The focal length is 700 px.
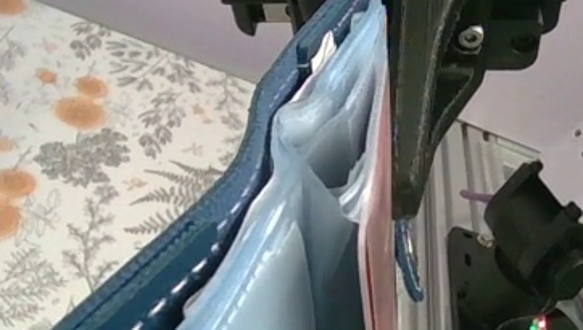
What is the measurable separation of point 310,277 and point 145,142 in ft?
1.810

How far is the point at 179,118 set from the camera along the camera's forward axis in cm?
66.9

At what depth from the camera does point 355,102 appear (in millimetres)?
97

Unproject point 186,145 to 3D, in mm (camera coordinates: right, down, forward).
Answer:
(-92, -16, 641)

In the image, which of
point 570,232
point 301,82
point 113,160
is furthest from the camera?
point 113,160

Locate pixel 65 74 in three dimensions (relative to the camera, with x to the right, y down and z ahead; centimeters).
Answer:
(-20.2, -8.1, 65.9)

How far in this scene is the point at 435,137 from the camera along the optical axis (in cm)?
16.9

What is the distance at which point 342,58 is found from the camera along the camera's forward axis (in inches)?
3.85

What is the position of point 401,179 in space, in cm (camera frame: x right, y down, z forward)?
(2.3, 0.3, 14.3)

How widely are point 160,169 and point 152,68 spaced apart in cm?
14.9

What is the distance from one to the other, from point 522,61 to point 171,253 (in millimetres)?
162

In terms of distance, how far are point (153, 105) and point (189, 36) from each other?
176 mm

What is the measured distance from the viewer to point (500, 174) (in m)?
0.783

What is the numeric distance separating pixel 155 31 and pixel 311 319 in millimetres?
766

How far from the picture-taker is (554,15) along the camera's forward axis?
0.668 feet

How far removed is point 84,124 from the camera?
2.022ft

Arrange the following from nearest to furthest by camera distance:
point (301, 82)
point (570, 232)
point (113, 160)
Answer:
point (301, 82), point (570, 232), point (113, 160)

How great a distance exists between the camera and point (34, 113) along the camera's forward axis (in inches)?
23.88

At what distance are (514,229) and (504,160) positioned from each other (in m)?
0.318

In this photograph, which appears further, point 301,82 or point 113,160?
point 113,160

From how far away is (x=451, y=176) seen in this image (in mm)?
746

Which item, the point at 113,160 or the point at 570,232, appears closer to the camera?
the point at 570,232
